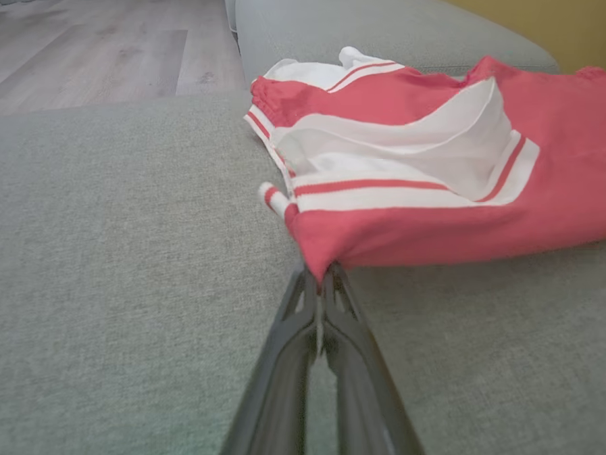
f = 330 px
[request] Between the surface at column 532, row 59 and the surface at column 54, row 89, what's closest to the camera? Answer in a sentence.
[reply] Looking at the surface at column 532, row 59 and the surface at column 54, row 89, the camera sits closer to the surface at column 532, row 59.
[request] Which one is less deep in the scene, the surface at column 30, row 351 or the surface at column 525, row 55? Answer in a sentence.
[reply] In this photo, of the surface at column 30, row 351 and the surface at column 525, row 55, the one closer to the camera is the surface at column 30, row 351.
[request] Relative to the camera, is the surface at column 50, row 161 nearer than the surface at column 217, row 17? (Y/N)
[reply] Y
